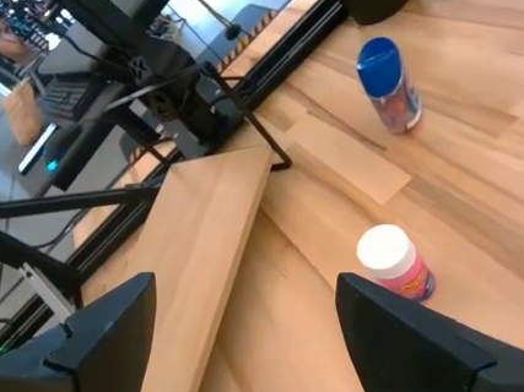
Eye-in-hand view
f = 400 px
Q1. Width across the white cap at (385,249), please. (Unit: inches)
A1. 1.4 inches

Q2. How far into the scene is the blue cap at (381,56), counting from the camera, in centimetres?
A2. 38.6 centimetres

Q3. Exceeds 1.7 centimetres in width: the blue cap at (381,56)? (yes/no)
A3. yes

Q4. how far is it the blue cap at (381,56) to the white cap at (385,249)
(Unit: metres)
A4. 0.207 metres

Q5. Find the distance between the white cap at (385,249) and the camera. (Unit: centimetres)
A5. 29.2 centimetres

